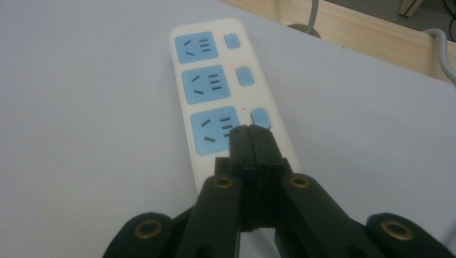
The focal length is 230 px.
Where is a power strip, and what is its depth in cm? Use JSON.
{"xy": [227, 100], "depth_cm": 18.0}
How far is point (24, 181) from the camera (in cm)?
18.0
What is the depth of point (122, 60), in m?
0.237
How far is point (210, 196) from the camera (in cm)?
6.7
